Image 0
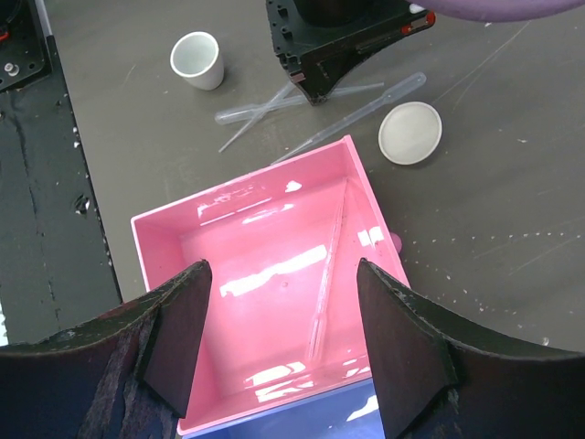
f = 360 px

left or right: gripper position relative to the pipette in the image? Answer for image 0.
Left

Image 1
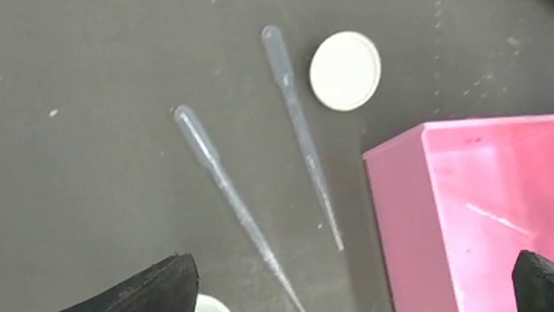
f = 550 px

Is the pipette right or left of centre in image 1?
Left

